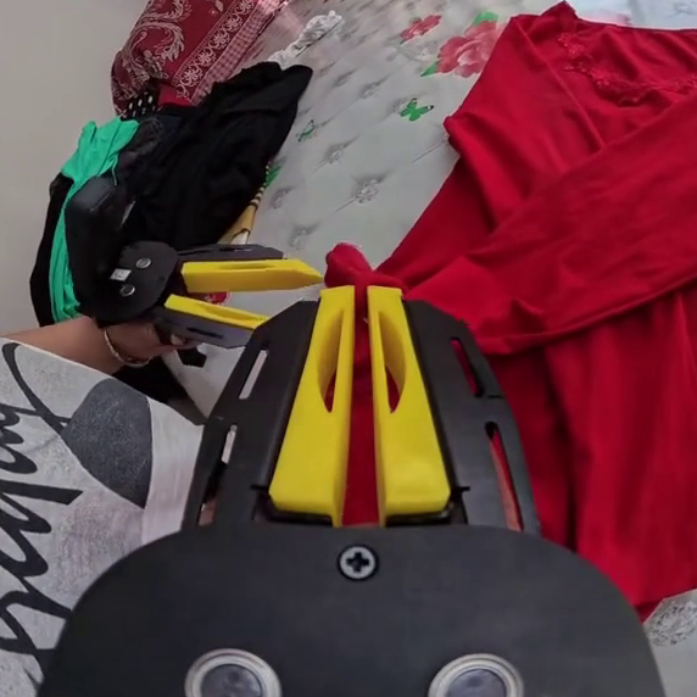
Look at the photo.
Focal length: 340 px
> What is the distance between the camera and the spot at pixel 277,544? Round it.
5 centimetres
> Quick sanity check: the spot at pixel 402,195 more than 20 centimetres out from the camera? Return a boolean.
true
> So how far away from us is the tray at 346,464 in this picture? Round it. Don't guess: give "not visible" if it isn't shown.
not visible
